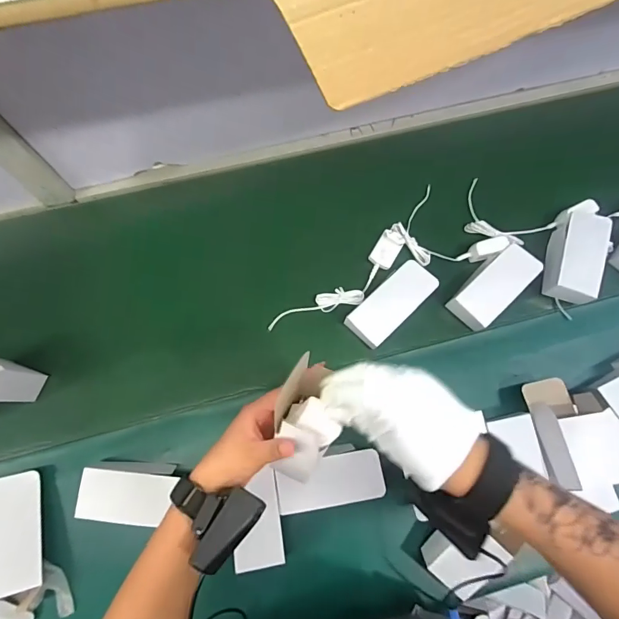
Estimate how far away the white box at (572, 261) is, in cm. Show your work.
Edge pixels: (582, 208), (563, 301)
Real span ~ 15.5 cm
Span in pixels = sqrt((582 - 563)**2 + (301 - 208)**2) = 95 px
Focal length ~ 410 px
Depth = focal length * real span / span in pixels = 410 * 15.5 / 95 = 66.9 cm
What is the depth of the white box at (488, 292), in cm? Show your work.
Edge pixels: (526, 250), (459, 320)
Real span ~ 15.6 cm
Span in pixels = sqrt((526 - 459)**2 + (320 - 250)**2) = 97 px
Depth = focal length * real span / span in pixels = 410 * 15.6 / 97 = 65.9 cm
